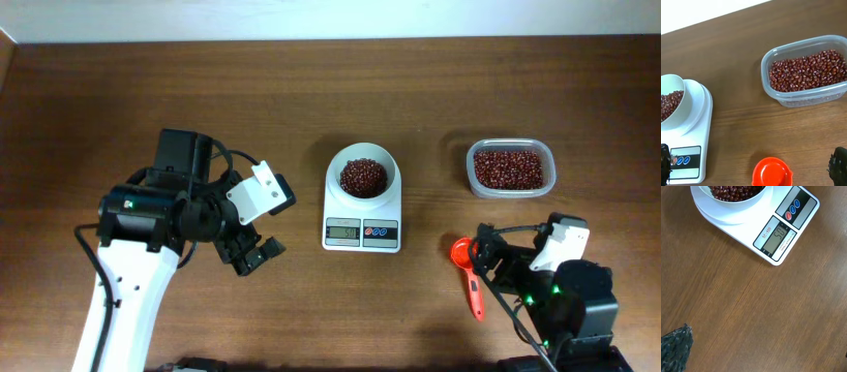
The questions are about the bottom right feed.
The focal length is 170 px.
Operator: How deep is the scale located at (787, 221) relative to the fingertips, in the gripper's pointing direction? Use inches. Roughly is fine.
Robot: 10 inches.
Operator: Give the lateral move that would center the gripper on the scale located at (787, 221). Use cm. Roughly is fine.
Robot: 3 centimetres right.
